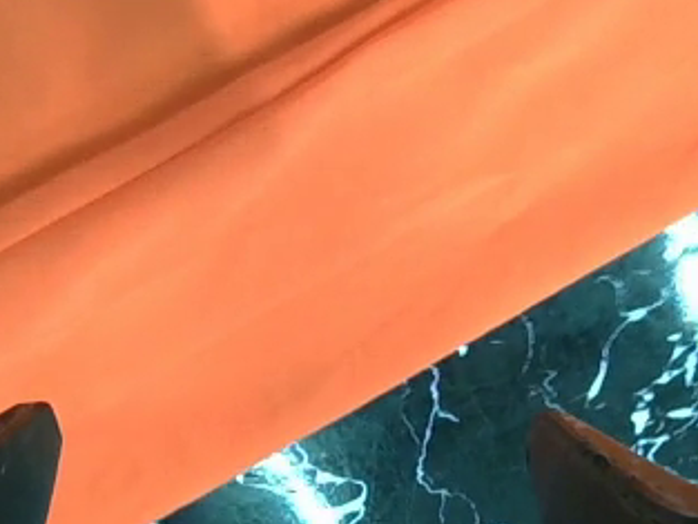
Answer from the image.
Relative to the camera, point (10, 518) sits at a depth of twelve centimetres.
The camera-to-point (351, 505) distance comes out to thirty-one centimetres.
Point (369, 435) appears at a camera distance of thirty centimetres.
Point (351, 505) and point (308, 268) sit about twelve centimetres from each other.
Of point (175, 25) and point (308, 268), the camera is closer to point (175, 25).
